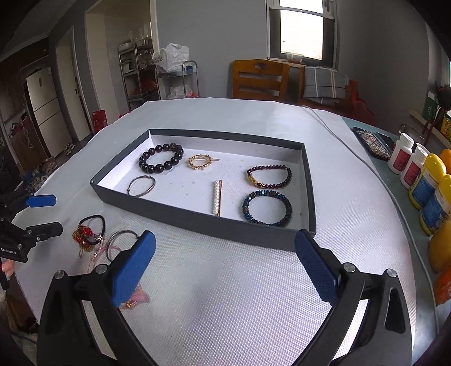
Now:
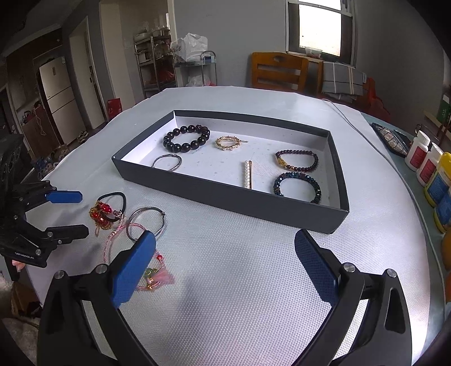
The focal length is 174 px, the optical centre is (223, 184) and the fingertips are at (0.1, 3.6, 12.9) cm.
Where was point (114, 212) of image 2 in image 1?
[94, 235]
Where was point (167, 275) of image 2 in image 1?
[143, 295]
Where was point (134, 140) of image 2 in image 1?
[110, 163]
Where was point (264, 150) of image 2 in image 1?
[236, 167]
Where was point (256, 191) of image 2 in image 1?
[221, 217]
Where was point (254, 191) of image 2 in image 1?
[219, 217]
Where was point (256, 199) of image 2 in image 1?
[221, 224]
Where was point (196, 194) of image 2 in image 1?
[166, 218]
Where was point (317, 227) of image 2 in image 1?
[285, 247]
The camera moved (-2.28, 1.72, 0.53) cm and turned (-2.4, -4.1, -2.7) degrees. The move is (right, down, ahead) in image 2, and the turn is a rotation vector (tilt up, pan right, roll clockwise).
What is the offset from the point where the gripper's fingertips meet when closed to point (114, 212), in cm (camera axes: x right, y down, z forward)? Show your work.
Match in image 1: (94, 235)
Lens distortion: too large to triangulate
Depth ≈ 17.8 cm
Right of the camera ≈ -13.3 cm
Down from the camera ≈ 3.3 cm
Offset = (right, down, depth) − fingertips = (-13.3, 3.3, 17.8) − (0.1, 3.6, 12.9) = (-13.4, -0.3, 4.9) cm
Between the fingers? no
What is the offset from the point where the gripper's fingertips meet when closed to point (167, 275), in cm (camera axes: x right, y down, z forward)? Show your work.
Match in image 1: (143, 295)
Lens distortion: too large to triangulate
Depth ≈ 13.0 cm
Right of the camera ≈ -4.8 cm
Down from the camera ≈ 7.9 cm
Offset = (right, down, depth) − fingertips = (-4.8, 7.9, 13.0) − (0.1, 3.6, 12.9) = (-4.9, 4.3, 0.1) cm
Between the fingers? no
